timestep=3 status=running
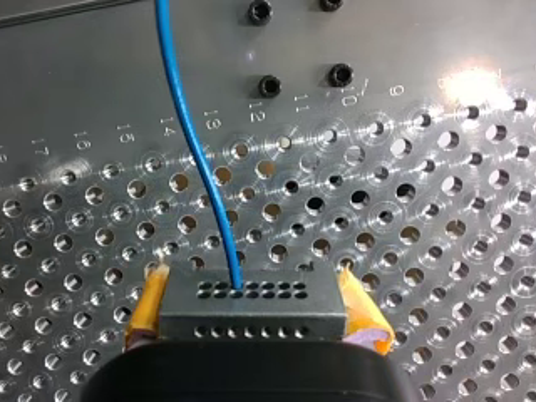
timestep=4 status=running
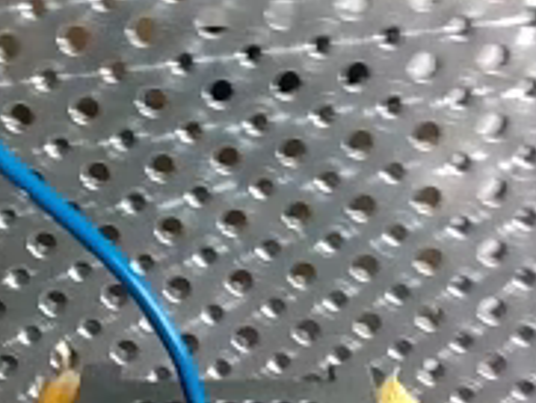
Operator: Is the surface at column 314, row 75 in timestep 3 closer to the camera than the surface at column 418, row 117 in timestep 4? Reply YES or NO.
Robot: YES.
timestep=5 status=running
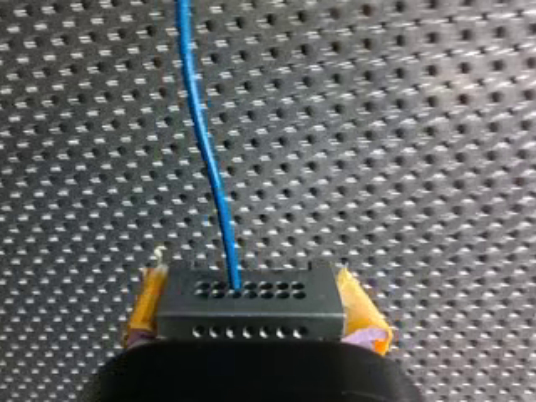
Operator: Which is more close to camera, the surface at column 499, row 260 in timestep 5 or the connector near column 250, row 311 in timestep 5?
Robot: The connector near column 250, row 311 in timestep 5.
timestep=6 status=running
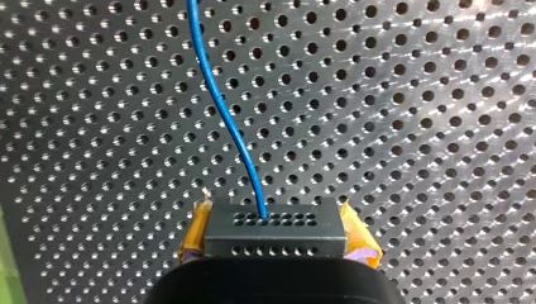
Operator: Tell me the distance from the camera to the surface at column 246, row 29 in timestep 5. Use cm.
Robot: 32.7 centimetres.
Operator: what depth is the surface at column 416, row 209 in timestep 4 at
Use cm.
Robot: 28.0 centimetres.
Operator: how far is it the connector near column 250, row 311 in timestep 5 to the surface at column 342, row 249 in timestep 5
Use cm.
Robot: 28.9 centimetres.
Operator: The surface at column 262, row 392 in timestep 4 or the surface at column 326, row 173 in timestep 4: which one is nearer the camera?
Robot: The surface at column 262, row 392 in timestep 4.
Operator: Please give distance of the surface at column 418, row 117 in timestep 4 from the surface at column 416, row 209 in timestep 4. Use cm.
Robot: 2.8 centimetres.
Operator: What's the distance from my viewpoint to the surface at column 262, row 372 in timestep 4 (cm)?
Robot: 29.1 centimetres.
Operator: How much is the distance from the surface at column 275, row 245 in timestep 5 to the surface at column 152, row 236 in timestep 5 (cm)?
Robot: 9.8 centimetres.
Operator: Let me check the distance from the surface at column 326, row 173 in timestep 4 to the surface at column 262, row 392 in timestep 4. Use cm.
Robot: 16.4 centimetres.
